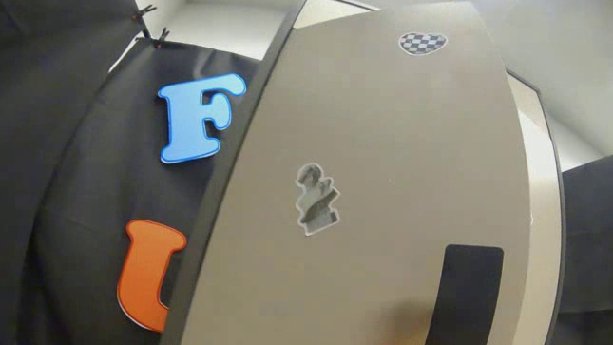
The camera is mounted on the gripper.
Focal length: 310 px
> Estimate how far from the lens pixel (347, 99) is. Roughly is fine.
The camera is 11 in from pixel (347, 99).
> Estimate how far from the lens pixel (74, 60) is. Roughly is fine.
The camera is 25 in from pixel (74, 60).
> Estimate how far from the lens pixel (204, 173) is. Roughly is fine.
The camera is 33 in from pixel (204, 173).
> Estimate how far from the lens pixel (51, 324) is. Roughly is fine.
The camera is 19 in from pixel (51, 324).
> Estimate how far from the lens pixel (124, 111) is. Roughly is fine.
The camera is 32 in from pixel (124, 111).
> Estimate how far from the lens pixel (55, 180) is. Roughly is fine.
The camera is 25 in from pixel (55, 180).
